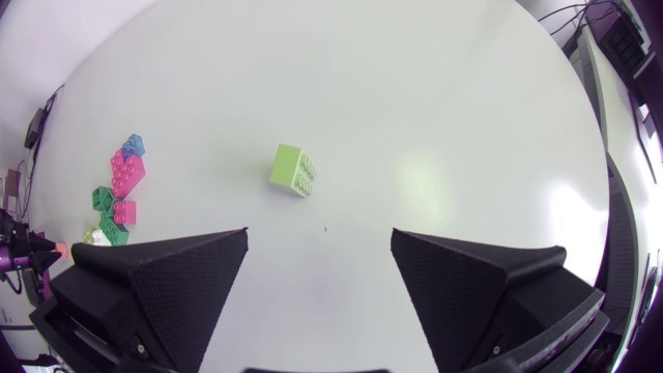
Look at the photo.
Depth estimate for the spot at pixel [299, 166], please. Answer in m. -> Approximately 0.18 meters.
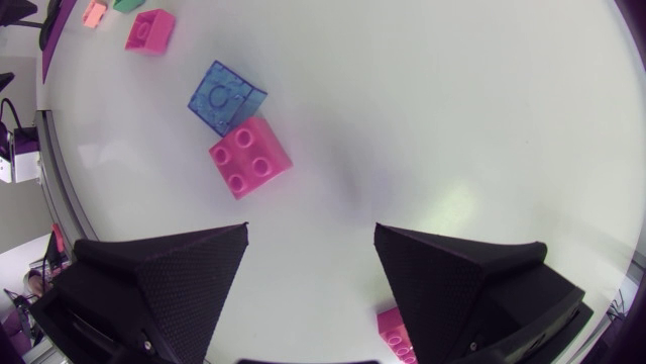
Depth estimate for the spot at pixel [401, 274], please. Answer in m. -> Approximately 0.08 meters.
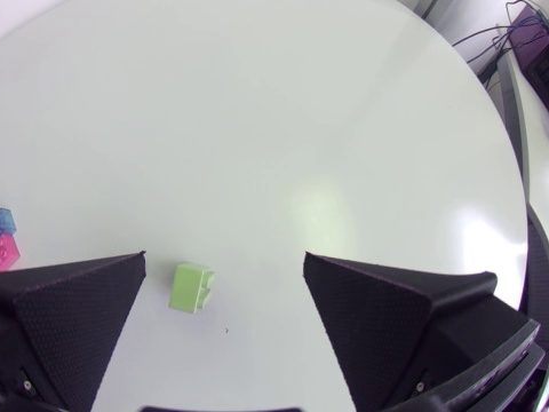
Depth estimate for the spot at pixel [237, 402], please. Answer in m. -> Approximately 0.20 meters.
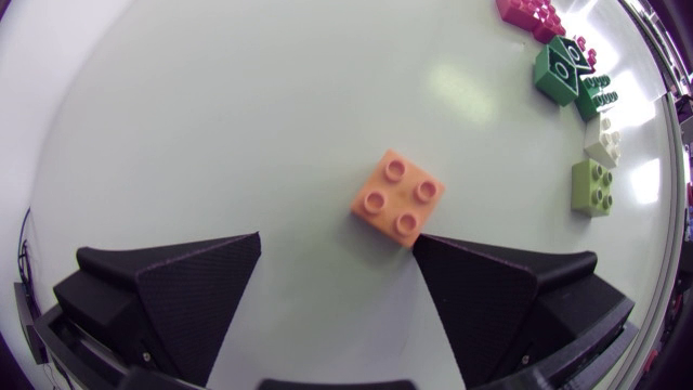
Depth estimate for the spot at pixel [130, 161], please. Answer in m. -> Approximately 0.14 meters.
